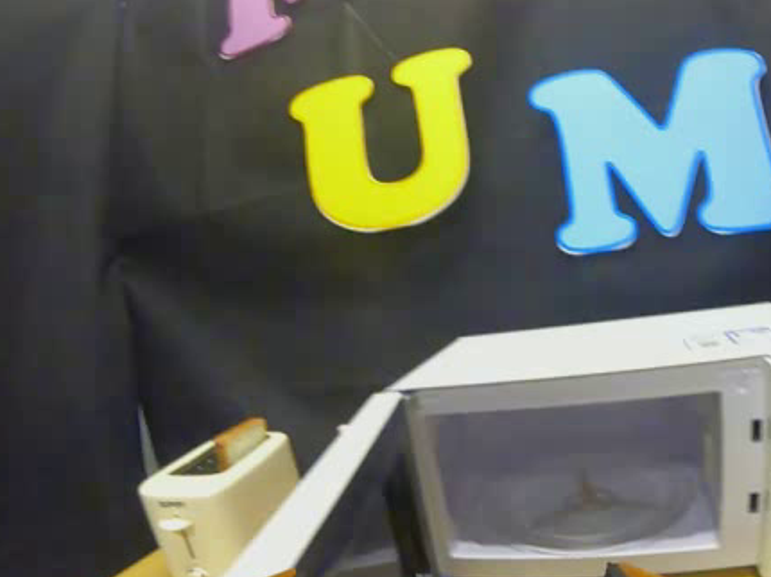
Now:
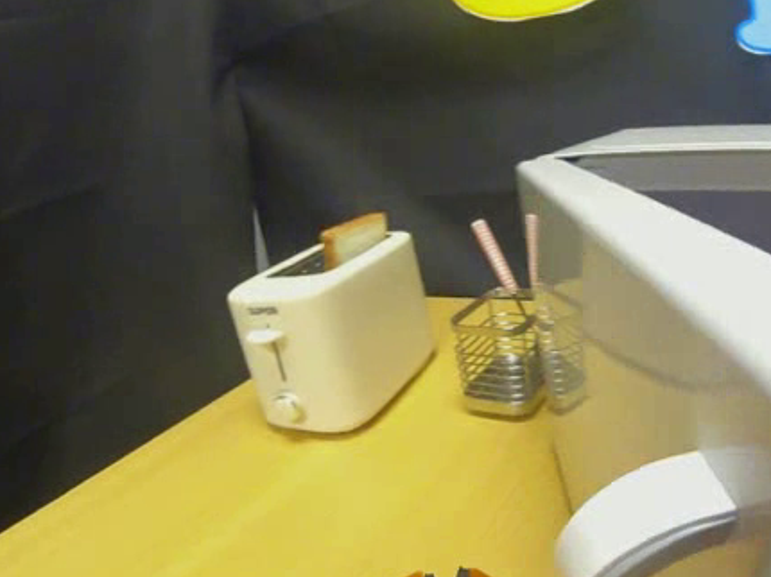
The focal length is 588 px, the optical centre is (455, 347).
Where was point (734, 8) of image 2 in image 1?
[556, 211]
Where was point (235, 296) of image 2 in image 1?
[145, 490]
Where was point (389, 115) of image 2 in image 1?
[260, 311]
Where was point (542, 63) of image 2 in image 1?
[395, 267]
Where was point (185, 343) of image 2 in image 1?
[88, 515]
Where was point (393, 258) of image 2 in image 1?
[274, 459]
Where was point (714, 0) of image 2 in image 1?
[541, 204]
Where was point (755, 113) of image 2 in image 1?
[573, 311]
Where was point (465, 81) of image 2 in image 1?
[325, 283]
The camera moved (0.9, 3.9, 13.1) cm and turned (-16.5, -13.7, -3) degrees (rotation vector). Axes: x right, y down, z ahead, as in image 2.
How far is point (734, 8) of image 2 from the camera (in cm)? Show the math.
Same point in image 1: (556, 211)
Lens distortion: too large to triangulate
Depth: about 51.1 cm
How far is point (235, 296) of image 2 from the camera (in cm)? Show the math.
Same point in image 1: (145, 490)
Lens distortion: too large to triangulate
Depth: about 47.8 cm
